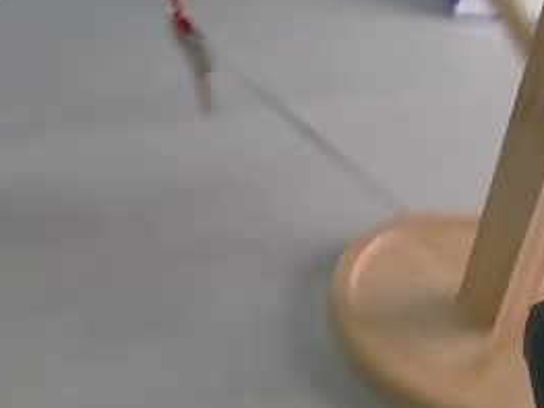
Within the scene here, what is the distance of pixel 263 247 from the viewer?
378mm

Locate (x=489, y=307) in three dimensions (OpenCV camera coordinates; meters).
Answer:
(0.078, 0.038, 0.305)

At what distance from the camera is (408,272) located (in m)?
0.348

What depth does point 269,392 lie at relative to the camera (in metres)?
0.310

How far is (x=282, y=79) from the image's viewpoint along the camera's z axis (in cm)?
51.0

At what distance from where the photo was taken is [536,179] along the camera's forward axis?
27.5 cm

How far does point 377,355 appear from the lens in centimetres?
30.9

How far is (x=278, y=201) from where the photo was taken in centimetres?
40.8

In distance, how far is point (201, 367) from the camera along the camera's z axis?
1.034ft

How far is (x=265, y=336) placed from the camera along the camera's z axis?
33.4cm

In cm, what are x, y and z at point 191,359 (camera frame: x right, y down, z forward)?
(-3.2, 6.1, 31.7)

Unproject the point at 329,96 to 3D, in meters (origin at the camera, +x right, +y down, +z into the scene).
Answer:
(0.033, -0.063, 0.498)
